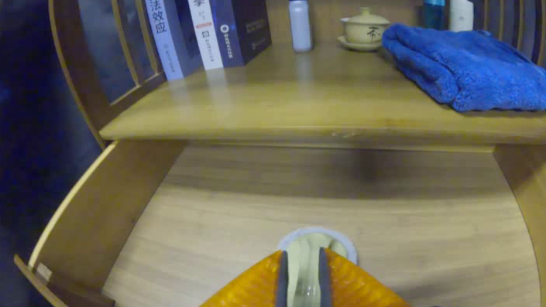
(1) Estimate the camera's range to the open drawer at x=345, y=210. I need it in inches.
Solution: Roughly 10.3 in.
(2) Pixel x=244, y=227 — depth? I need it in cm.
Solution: Roughly 26.5 cm.
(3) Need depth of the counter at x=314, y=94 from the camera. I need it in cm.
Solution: Roughly 24.0 cm.
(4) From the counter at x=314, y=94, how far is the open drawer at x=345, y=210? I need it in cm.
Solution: Roughly 14.5 cm.
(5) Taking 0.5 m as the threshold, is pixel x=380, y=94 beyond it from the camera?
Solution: No.
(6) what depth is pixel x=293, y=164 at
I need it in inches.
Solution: Roughly 13.3 in.
